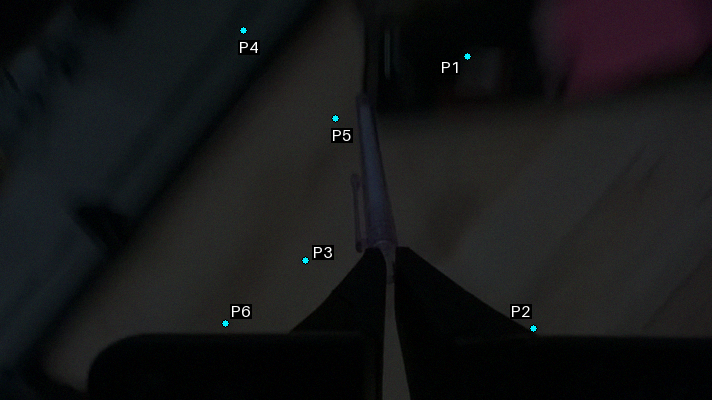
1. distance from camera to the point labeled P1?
23.5 cm
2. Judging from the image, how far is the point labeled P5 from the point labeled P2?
19.9 cm
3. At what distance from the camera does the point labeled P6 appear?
27.4 cm
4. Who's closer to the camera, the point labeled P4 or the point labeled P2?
the point labeled P2
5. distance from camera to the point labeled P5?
28.5 cm
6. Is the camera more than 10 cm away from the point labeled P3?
yes
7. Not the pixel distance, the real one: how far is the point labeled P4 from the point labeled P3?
21.9 cm
